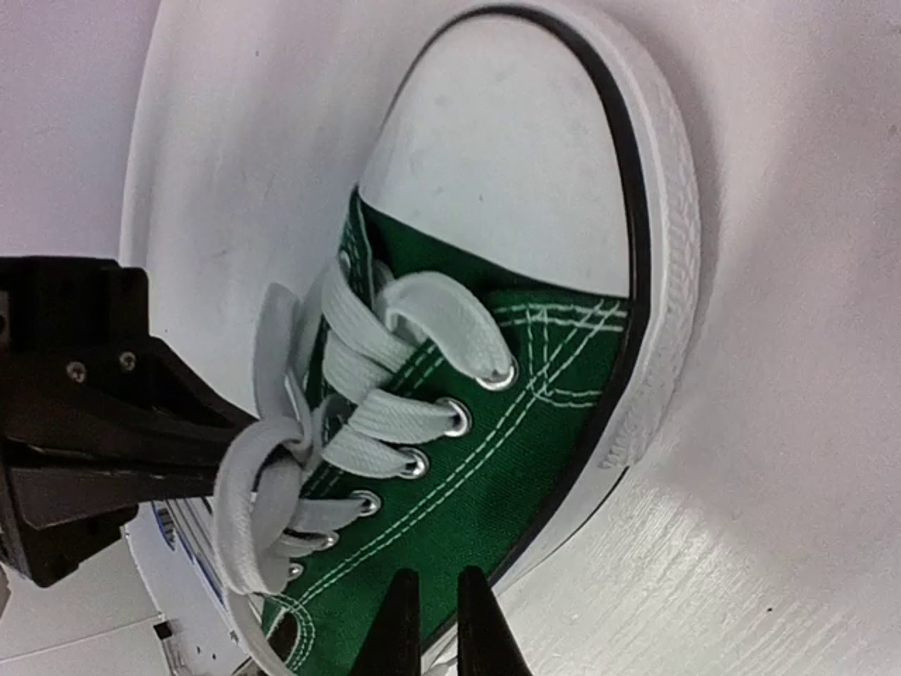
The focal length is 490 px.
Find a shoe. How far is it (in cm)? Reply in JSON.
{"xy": [468, 380], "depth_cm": 9.8}
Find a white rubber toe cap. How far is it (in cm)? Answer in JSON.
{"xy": [493, 161], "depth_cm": 8.4}
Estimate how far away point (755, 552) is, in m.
0.092
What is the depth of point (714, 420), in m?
0.099
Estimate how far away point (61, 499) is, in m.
0.095
